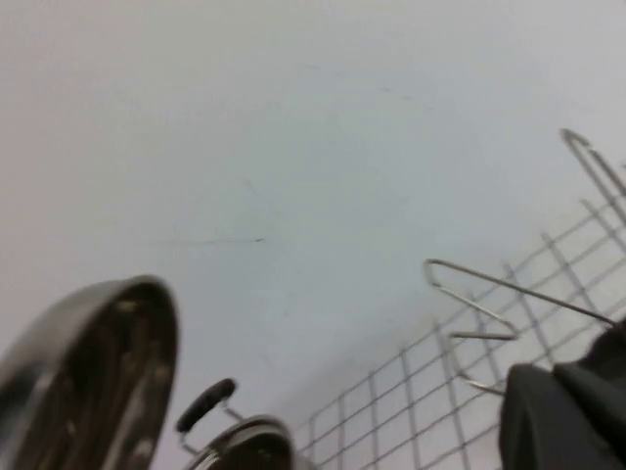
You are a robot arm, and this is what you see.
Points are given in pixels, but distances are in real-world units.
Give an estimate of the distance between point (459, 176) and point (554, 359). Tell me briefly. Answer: Measured in 3D, the distance from point (459, 176) to point (554, 359) is 173mm.
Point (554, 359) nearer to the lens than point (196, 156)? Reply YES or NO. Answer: YES.
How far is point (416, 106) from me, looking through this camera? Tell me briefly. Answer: The picture puts point (416, 106) at a depth of 495mm.
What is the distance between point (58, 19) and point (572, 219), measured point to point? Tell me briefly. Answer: The 3D distance between point (58, 19) and point (572, 219) comes to 467mm.
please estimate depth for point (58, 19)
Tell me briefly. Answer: The distance from the camera to point (58, 19) is 480mm.
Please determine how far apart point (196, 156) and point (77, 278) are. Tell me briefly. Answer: The straight-line distance between point (196, 156) and point (77, 278) is 186mm.
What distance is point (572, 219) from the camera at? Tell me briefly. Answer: Point (572, 219) sits 534mm from the camera.
